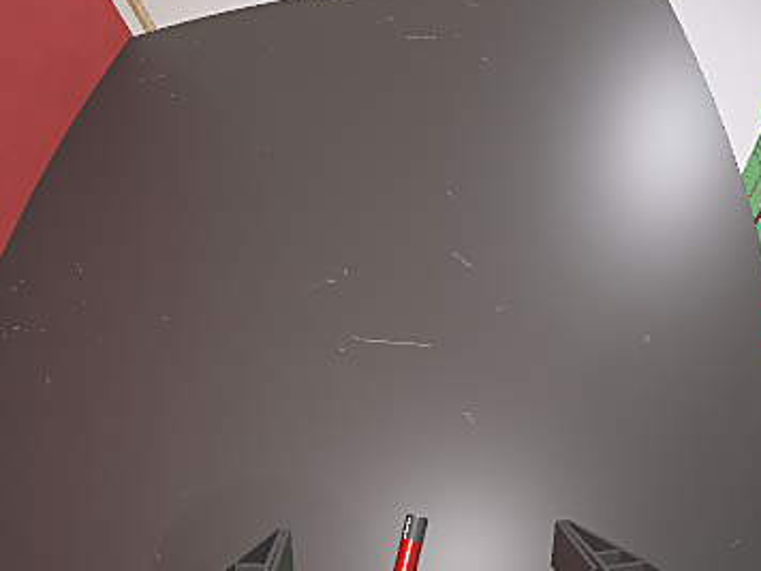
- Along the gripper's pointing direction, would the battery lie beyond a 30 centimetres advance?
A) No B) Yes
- A
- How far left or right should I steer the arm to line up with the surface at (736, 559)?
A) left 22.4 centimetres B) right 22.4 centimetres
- B
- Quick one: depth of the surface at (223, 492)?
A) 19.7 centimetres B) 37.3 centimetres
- B
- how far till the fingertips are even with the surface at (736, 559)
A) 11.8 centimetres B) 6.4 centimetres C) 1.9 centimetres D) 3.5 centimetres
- A
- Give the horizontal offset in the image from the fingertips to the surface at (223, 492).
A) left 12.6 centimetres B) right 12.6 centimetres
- A
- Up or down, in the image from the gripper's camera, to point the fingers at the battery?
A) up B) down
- B
